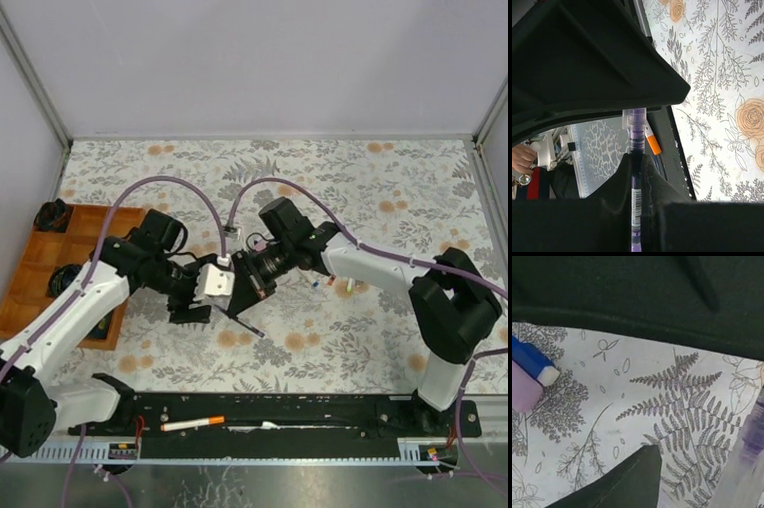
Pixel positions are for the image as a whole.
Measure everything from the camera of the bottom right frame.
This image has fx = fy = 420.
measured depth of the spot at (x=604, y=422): 29.7 cm.
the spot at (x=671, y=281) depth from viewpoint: 9.8 cm.
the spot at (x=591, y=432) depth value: 30.1 cm.
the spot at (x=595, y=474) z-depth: 30.3 cm.
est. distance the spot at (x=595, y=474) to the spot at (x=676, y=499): 5.9 cm.
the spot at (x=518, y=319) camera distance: 8.5 cm.
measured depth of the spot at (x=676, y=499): 28.4 cm.
